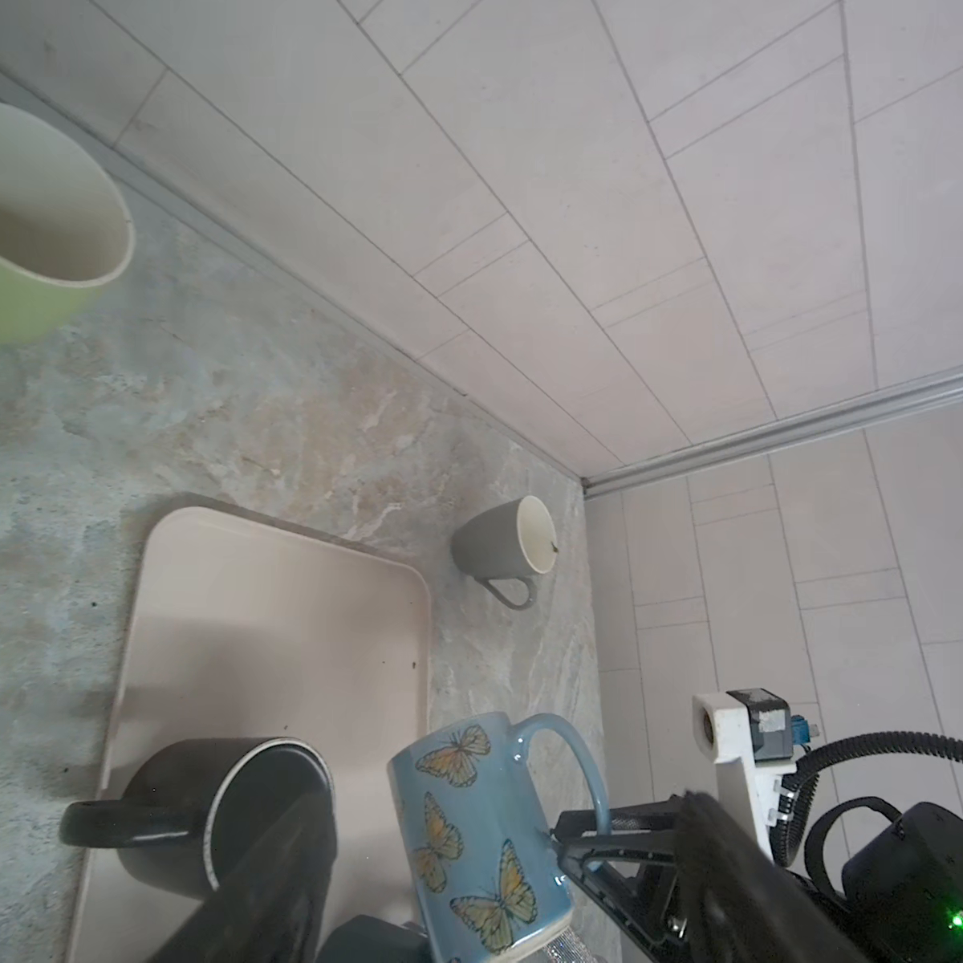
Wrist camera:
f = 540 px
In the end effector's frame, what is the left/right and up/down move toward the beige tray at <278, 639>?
left by 17.5cm and down by 18.6cm
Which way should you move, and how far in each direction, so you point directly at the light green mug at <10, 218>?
left by 26.7cm and up by 9.2cm
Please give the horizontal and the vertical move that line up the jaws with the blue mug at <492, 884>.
left by 0.5cm and down by 20.7cm
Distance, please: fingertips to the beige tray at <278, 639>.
37.7cm
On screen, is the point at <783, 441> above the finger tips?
yes
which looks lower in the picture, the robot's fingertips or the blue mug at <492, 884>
the blue mug at <492, 884>
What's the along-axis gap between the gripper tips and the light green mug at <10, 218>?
27.2cm
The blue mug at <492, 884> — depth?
28.7cm
